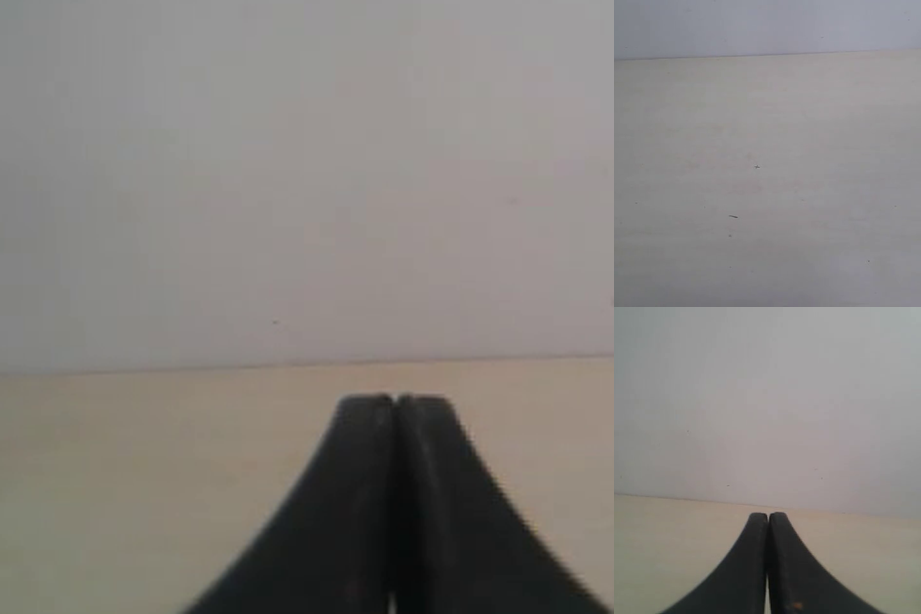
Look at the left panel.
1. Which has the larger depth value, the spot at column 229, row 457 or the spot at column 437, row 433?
spot at column 229, row 457
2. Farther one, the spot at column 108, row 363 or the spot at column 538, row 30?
spot at column 108, row 363
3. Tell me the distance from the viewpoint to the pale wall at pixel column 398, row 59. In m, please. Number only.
0.634
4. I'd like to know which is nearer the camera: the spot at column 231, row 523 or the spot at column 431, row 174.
spot at column 231, row 523
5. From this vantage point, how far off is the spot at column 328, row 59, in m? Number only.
0.636
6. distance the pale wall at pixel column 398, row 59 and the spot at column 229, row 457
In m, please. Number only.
0.282
